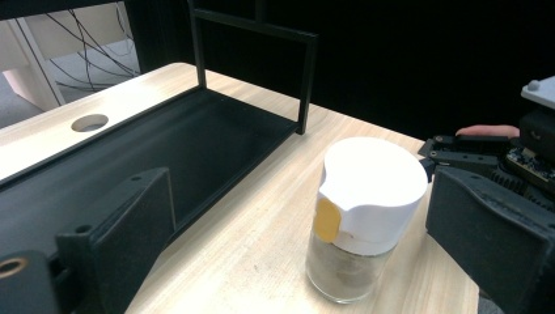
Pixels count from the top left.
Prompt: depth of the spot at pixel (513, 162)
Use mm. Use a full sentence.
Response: The z-distance from the camera to the spot at pixel (513, 162) is 220 mm.

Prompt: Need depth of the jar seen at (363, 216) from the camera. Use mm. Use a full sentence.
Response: The estimated depth of the jar seen at (363, 216) from the camera is 158 mm.

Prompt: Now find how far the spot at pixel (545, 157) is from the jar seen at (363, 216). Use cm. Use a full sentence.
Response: The straight-line distance between the jar seen at (363, 216) and the spot at pixel (545, 157) is 16.0 cm.

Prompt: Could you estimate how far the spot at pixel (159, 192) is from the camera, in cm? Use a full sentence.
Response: Along the camera's viewing axis, the spot at pixel (159, 192) is 8.4 cm out.

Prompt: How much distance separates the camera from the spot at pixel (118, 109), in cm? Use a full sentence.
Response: The distance from the camera to the spot at pixel (118, 109) is 46.8 cm.

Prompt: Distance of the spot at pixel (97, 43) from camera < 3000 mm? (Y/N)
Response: Y.

